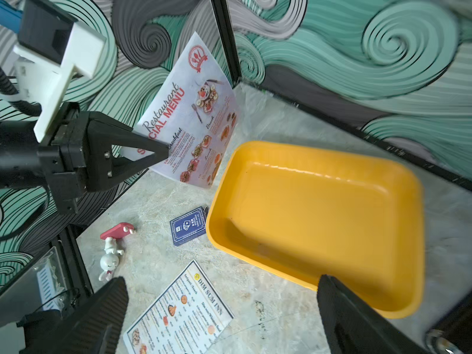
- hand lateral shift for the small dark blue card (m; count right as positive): -0.08
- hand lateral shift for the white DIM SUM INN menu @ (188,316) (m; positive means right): -0.06
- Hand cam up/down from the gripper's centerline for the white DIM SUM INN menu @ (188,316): down
